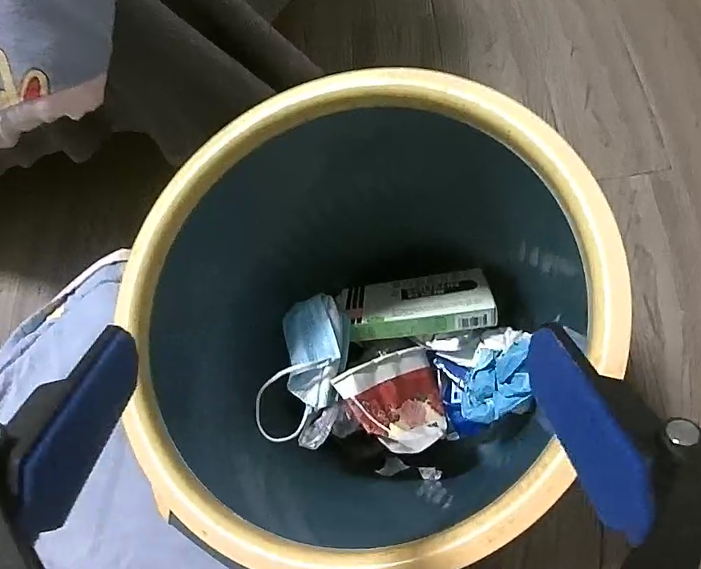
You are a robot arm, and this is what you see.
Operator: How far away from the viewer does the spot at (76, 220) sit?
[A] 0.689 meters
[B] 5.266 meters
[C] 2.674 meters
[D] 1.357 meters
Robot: A
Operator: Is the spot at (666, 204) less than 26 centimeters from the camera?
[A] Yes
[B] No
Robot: B
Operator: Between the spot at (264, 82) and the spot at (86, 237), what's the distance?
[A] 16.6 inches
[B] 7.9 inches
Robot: A
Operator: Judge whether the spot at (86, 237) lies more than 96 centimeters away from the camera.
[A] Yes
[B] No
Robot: B
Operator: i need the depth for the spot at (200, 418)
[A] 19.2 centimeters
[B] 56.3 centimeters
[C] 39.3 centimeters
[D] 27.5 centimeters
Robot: D
